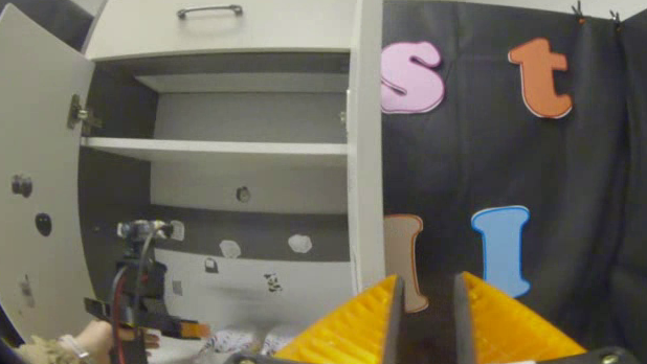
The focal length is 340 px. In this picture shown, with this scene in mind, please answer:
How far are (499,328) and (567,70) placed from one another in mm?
913

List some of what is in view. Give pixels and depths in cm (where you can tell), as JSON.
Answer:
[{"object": "sleeve", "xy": [52, 359]}, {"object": "shoe cabinet", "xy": [225, 150], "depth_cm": 45.8}]

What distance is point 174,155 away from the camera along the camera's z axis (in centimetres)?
54.4

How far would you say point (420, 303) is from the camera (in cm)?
72.9

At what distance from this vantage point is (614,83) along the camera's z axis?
2.014ft

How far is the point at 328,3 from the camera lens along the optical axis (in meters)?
0.437

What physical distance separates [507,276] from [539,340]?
2.350ft

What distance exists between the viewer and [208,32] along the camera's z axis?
44.3cm

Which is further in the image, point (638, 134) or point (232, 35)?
point (638, 134)

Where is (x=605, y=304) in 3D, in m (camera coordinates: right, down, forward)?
(0.715, 0.432, 0.620)

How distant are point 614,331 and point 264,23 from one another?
1.159 meters

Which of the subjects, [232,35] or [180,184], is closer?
[232,35]

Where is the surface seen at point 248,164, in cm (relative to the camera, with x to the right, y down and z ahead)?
(-14.4, -3.3, 63.0)

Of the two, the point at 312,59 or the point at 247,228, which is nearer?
the point at 312,59

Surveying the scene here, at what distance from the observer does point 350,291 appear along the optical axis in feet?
2.309

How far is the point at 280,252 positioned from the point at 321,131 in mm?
309

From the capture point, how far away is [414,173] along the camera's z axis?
2.442 feet

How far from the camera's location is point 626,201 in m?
0.596
